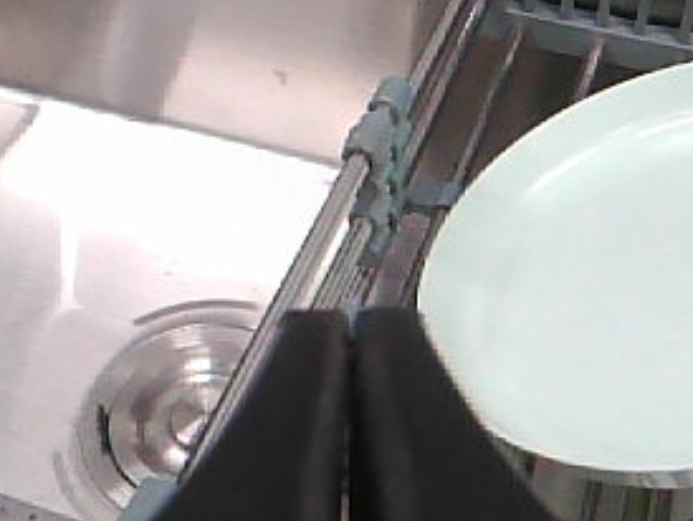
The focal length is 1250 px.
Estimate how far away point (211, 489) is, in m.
0.08
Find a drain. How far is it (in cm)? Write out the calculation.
Pixel: (150, 403)
Endpoints: (101, 494), (195, 318)
Size in pixels = sqrt((195 - 101)^2 + (494 - 318)^2) = 200 px
True size ≈ 9.5 cm
Depth = focal length * true size / size in pixels = 1250 * 9.5 / 200 = 59.4 cm
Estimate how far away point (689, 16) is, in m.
0.54
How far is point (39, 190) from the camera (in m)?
0.67
